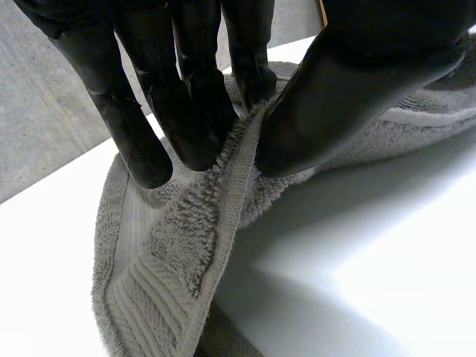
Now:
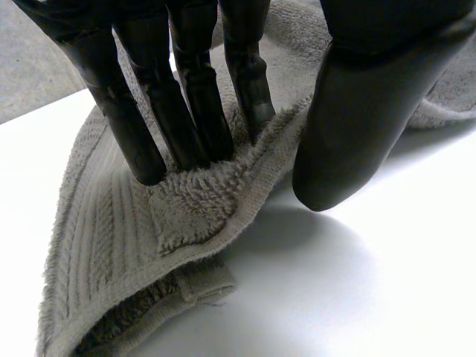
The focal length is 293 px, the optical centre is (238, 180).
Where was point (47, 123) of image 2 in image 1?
[56, 192]
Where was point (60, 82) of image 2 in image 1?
[65, 148]
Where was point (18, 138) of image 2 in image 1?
[31, 211]
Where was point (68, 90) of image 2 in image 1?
[73, 155]
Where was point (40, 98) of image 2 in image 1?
[47, 167]
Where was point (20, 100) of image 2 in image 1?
[28, 171]
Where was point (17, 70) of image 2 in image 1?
[24, 144]
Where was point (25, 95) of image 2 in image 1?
[33, 166]
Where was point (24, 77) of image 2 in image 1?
[31, 149]
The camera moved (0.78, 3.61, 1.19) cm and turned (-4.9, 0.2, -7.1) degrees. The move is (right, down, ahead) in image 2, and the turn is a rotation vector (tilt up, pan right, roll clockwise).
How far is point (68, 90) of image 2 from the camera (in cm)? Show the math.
In image 1: (73, 155)
Lens distortion: small
Corrected for the turn = (73, 155) rotated by (4.9, -0.2, 7.1) degrees = (75, 109)
Parallax in y = 109 - 90 = 19 px
Pixels from centre = 109 - 180 = -71 px
Depth = (focal length * move down - pixels from centre * move ahead) / parallax = (293 * 3.61 - (-71) * 1.19) / 19 = (1057.73 - (-84.49)) / 19 = 1142.22 / 19 = 60.1 cm
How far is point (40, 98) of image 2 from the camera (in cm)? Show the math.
In image 1: (47, 167)
Lens distortion: small
Corrected for the turn = (47, 167) rotated by (4.9, -0.2, 7.1) degrees = (48, 118)
Parallax in y = 118 - 98 = 20 px
Pixels from centre = 118 - 180 = -62 px
Depth = (focal length * move down - pixels from centre * move ahead) / parallax = (293 * 3.61 - (-62) * 1.19) / 20 = (1057.73 - (-73.78)) / 20 = 1131.51 / 20 = 56.6 cm
